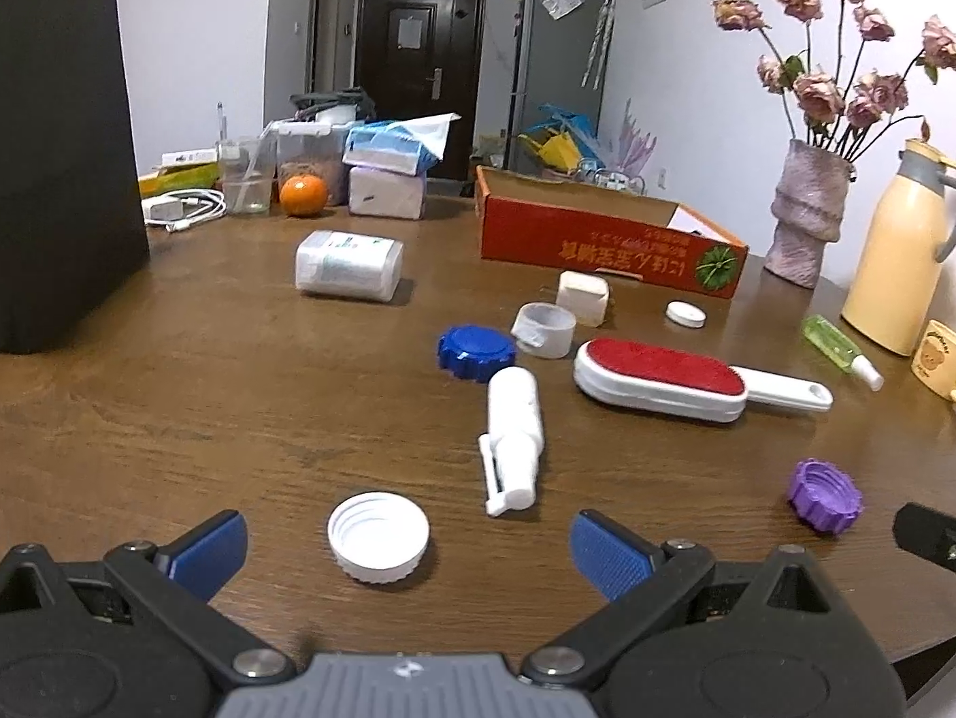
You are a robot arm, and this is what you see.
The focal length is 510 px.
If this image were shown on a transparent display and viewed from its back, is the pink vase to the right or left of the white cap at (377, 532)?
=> Left.
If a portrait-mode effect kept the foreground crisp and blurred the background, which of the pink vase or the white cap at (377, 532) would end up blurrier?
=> The pink vase.
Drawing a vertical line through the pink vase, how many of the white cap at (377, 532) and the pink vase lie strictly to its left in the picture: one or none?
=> One.
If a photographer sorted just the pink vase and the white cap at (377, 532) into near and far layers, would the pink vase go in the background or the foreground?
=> The background.
